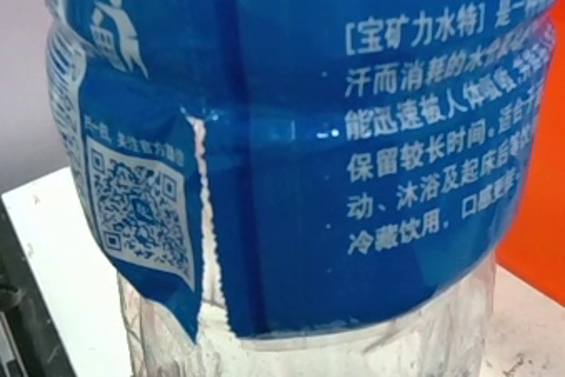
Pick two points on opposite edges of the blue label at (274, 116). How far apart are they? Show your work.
Physical size: about 4.6 cm
Edge pixels: (55, 116), (535, 116)
Size in the image = 535 - 55 = 480 px
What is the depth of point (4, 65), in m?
0.643
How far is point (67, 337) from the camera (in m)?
0.548
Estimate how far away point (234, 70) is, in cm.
5.6
